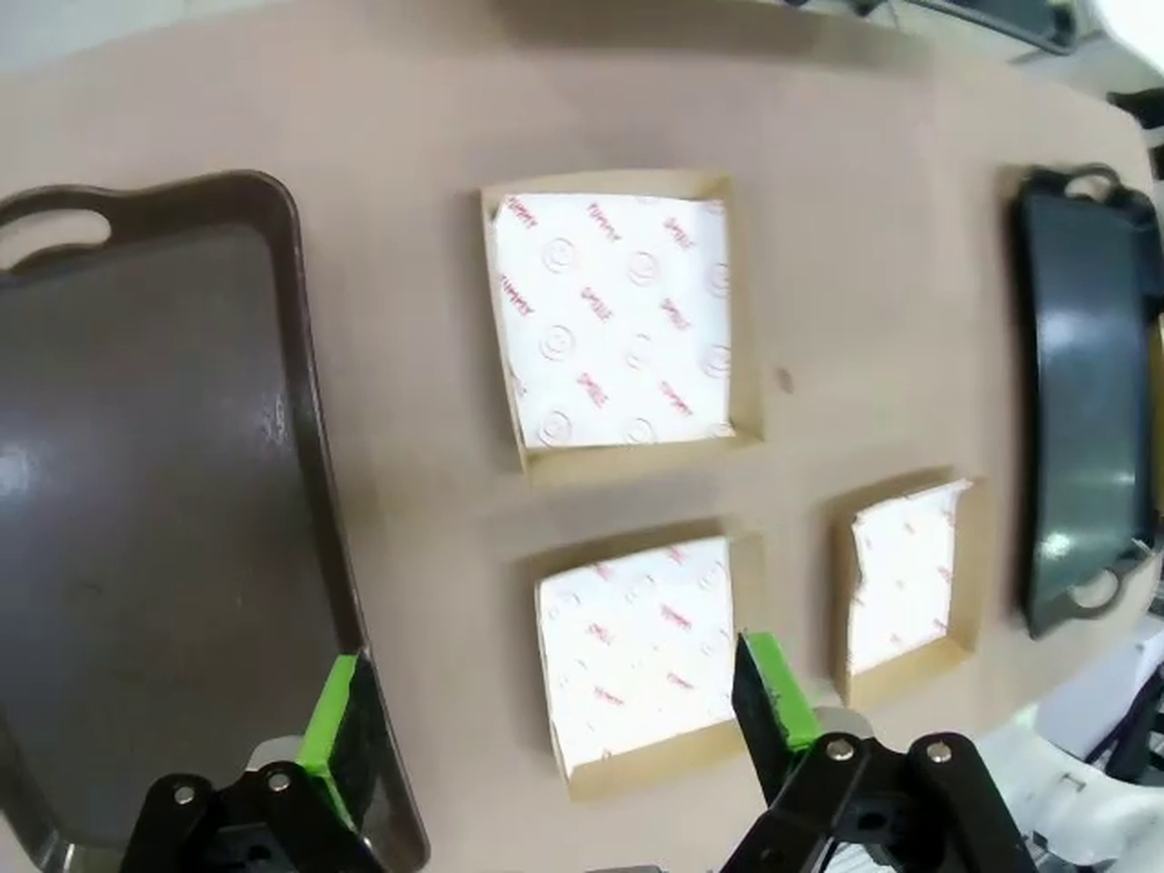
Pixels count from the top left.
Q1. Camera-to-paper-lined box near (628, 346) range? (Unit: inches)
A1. 13.4 inches

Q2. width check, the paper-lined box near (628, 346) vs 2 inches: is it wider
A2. Yes

